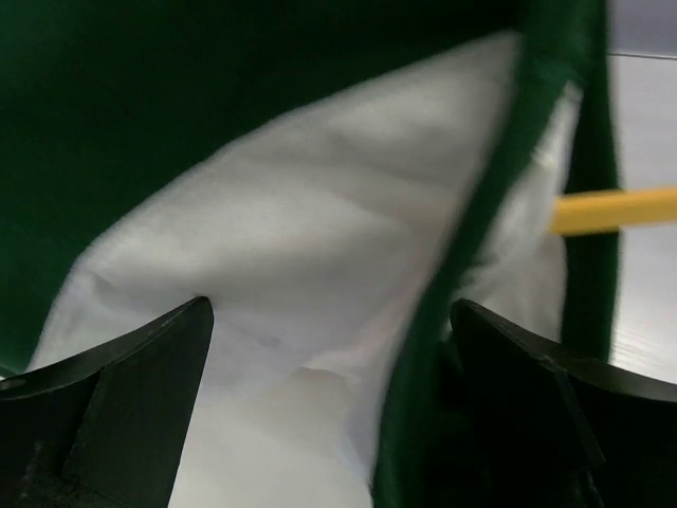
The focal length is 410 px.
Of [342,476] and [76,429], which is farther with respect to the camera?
[342,476]

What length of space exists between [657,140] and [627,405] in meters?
0.518

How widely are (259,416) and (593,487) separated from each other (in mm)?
352

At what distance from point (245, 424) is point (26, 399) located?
1.152 feet

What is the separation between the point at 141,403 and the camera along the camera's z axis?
9.6 centimetres

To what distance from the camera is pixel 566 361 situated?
0.088 metres

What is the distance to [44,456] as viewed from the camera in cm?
6.5

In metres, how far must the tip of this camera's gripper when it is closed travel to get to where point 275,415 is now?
0.271

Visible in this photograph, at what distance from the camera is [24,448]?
0.061m

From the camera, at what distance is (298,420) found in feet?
1.227

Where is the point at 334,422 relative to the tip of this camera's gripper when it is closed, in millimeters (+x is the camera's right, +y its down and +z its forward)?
(-3, 128, 217)

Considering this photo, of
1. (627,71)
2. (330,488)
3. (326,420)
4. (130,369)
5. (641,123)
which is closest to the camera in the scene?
(130,369)

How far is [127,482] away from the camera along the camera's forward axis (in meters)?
0.090

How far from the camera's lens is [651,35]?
554 mm

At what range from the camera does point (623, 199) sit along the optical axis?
0.115m

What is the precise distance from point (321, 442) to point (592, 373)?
12.51 inches

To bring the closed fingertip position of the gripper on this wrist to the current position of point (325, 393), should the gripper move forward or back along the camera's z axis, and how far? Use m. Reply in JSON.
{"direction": "forward", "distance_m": 0.233}

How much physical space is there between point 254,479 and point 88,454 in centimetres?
32.2

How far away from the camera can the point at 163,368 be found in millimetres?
108

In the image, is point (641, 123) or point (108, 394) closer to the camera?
point (108, 394)

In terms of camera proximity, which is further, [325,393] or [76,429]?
[325,393]

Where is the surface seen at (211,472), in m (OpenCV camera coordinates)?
(-0.116, 0.193, 0.367)

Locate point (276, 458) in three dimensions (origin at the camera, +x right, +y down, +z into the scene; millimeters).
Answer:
(-56, 177, 361)

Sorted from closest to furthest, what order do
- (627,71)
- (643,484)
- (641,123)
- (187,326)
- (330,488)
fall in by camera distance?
(643,484), (187,326), (330,488), (641,123), (627,71)

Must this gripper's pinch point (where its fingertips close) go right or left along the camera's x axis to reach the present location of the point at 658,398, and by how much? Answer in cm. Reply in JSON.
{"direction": "right", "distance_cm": 5.1}

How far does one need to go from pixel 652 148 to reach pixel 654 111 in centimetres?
6.0

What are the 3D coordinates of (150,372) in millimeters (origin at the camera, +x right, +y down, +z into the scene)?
(-47, 28, 101)
